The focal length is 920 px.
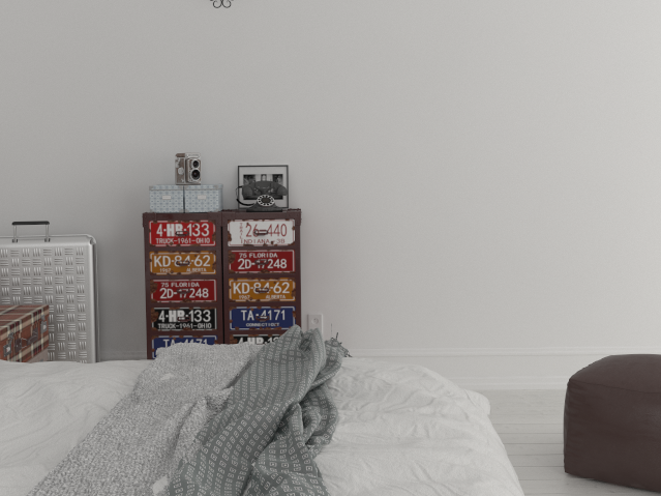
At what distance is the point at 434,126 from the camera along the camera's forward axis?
4.62m

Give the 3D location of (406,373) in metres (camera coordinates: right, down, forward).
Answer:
(0.23, 0.38, 2.80)

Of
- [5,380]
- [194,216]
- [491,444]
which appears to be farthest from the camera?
[194,216]

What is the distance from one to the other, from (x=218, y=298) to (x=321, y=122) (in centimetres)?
102

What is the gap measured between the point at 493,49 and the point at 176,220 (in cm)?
179

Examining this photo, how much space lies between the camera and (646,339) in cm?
474

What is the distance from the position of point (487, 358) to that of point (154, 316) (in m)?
1.70

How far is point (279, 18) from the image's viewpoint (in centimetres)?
455

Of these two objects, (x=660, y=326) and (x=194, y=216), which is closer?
(x=194, y=216)

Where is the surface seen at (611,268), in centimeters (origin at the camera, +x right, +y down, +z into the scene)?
(142, 10, 471)

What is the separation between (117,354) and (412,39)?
2.18 m

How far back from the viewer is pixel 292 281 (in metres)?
4.38

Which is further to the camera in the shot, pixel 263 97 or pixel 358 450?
pixel 263 97

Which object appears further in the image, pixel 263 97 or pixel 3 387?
pixel 263 97

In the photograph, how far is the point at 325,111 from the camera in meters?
4.60

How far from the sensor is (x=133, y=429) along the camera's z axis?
203cm

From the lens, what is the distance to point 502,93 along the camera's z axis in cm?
461

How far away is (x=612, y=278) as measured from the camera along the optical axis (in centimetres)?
471

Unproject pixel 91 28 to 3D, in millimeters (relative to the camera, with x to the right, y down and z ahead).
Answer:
(-1197, -1099, 4529)

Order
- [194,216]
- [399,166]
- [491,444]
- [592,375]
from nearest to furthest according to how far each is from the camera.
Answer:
[491,444] < [592,375] < [194,216] < [399,166]

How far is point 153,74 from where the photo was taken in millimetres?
4560

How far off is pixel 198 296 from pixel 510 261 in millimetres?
1584

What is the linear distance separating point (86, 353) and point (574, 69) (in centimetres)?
279
